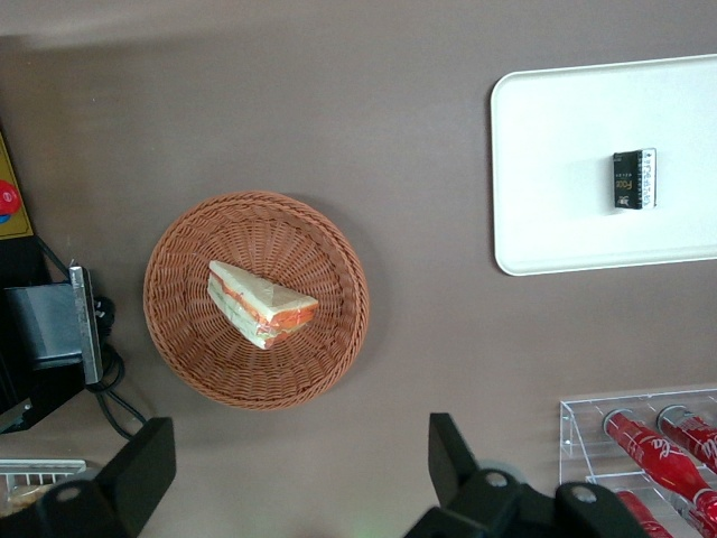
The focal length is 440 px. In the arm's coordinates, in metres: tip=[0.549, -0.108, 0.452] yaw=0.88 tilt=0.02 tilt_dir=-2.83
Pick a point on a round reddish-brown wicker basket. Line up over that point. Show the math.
Round reddish-brown wicker basket: at (270, 234)
Spot straight below the gripper: (354, 267)
Offset right in the image ≈ -0.113 m
Offset up in the image ≈ 0.040 m
Image right, in the arm's axes = (cos(yaw), sin(yaw)) = (cos(0.88), sin(0.88)) = (0.637, 0.771)
Image up, in the arm's axes = (-sin(yaw), cos(yaw)) = (-0.771, 0.637)
Move = offset right × image right + offset up × image up = -0.113 × (0.637, 0.771) + 0.040 × (-0.771, 0.637) = (-0.103, -0.062) m
Target = tip + move = (0.549, -0.108) + (-0.103, -0.062) = (0.446, -0.170) m
Length of the move = √((-0.103)² + (-0.062)²) = 0.120 m
Lined up before moving (within 0.02 m)? 0.120 ≥ 0.02, so no
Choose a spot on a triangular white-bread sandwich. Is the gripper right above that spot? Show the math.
Triangular white-bread sandwich: at (277, 307)
Spot straight below the gripper: (354, 267)
Offset right in the image ≈ -0.089 m
Offset up in the image ≈ -0.038 m
Image right, in the arm's axes = (cos(yaw), sin(yaw)) = (cos(0.88), sin(0.88)) = (0.637, 0.771)
Image up, in the arm's axes = (-sin(yaw), cos(yaw)) = (-0.771, 0.637)
Move = offset right × image right + offset up × image up = -0.089 × (0.637, 0.771) + (-0.038) × (-0.771, 0.637) = (-0.027, -0.093) m
Target = tip + move = (0.549, -0.108) + (-0.027, -0.093) = (0.522, -0.201) m
Length of the move = √((-0.027)² + (-0.093)²) = 0.097 m
Lined up (within 0.02 m)? 0.097 ≥ 0.02, so no
